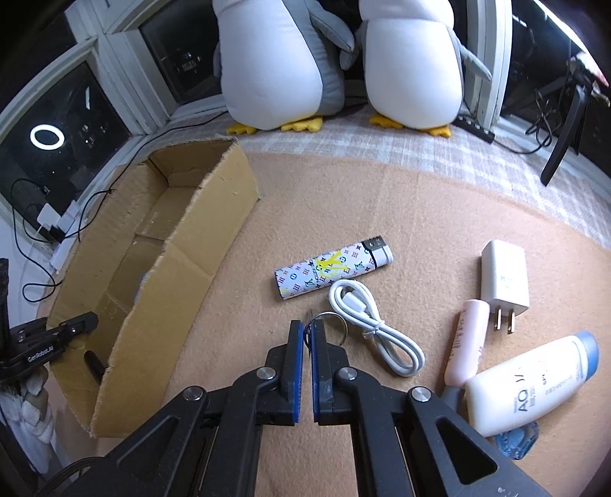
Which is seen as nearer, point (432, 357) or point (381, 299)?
point (432, 357)

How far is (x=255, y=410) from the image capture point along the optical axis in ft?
0.200

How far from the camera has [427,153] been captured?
0.214 metres

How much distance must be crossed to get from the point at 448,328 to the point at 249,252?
0.161 m

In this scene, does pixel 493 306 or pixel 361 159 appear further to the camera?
pixel 361 159

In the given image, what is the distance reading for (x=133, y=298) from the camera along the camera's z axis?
0.623ft

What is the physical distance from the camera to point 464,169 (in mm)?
195

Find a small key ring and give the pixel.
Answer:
(336, 319)

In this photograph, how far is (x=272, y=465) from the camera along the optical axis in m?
0.110

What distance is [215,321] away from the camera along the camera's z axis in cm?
16.7

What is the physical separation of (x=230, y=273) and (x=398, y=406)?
157mm

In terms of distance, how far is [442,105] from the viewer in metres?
0.186

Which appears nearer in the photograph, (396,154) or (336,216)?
(336,216)

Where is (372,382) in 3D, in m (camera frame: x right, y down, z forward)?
(0.023, 0.040, 0.073)

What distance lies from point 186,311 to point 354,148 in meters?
0.230

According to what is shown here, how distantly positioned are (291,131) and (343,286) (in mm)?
237

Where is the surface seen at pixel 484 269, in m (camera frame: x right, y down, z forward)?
(0.127, 0.003, 0.134)

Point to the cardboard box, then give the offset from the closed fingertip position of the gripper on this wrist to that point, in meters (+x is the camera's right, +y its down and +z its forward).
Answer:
(214,245), offset (-0.072, -0.052, 0.041)

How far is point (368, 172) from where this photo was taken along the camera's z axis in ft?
0.688
